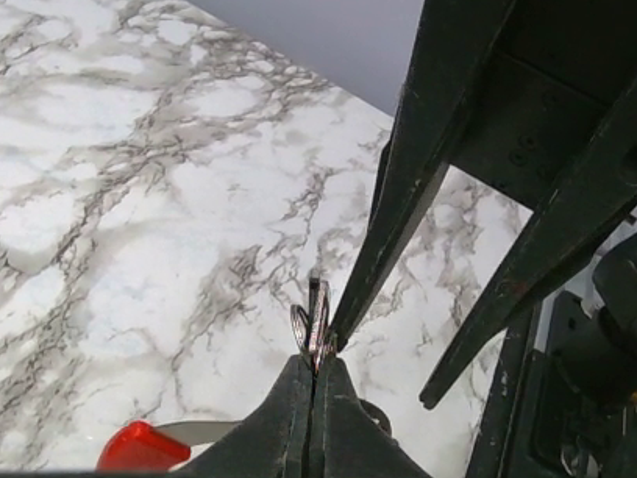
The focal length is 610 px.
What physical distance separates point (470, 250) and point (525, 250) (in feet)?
1.411

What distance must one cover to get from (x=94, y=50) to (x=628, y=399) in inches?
22.00

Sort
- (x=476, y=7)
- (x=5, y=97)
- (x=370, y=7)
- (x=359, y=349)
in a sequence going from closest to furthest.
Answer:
(x=476, y=7), (x=359, y=349), (x=5, y=97), (x=370, y=7)

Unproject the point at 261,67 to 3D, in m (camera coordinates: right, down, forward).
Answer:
(-0.061, -0.182, 0.680)

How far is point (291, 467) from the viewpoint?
80 millimetres

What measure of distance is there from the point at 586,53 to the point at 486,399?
337 millimetres

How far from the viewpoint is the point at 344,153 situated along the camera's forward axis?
0.613m

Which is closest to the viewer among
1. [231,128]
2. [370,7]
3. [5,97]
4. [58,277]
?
[58,277]

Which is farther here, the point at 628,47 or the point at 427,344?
the point at 427,344

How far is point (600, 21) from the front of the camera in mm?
143

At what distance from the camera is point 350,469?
79mm

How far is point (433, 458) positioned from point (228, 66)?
0.454 meters

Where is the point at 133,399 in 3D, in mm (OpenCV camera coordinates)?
(-107, 93, 350)

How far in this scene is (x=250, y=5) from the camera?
0.751 metres

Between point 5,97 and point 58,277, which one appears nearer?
point 58,277

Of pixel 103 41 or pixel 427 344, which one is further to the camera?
pixel 103 41

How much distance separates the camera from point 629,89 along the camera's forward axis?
131 mm

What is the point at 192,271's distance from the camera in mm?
436

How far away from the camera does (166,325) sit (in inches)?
15.52

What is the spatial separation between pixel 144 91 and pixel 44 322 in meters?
0.278

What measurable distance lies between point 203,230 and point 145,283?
0.236 ft

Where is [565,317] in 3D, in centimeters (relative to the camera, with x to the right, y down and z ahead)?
(22.1, 7.0, 53.2)

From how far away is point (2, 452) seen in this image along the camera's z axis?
0.306m
